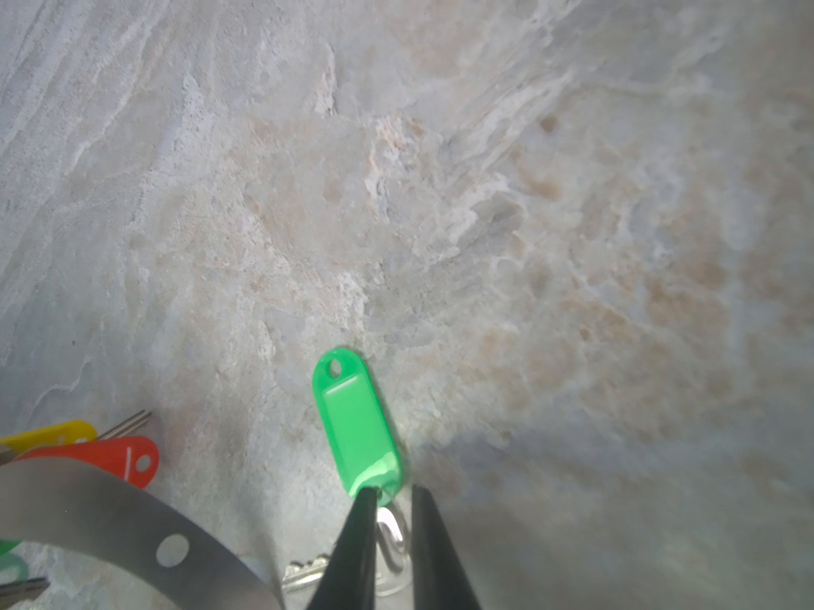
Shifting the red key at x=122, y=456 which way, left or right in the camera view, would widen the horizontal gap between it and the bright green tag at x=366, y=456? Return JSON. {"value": "left"}
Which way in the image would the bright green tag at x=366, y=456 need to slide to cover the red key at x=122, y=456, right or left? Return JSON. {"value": "left"}
